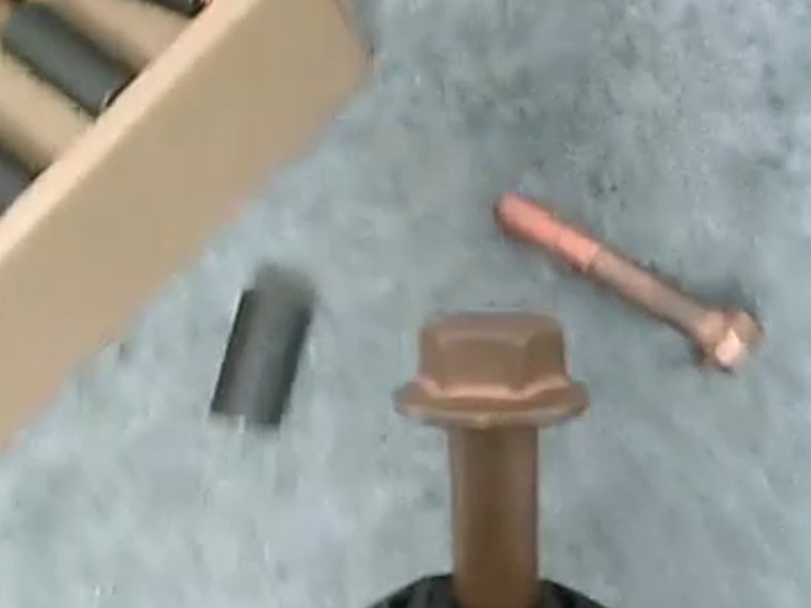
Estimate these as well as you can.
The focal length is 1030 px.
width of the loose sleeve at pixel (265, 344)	18 millimeters
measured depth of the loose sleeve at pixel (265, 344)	257 millimeters
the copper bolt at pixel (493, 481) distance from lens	118 millimeters
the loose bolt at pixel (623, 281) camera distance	259 millimeters
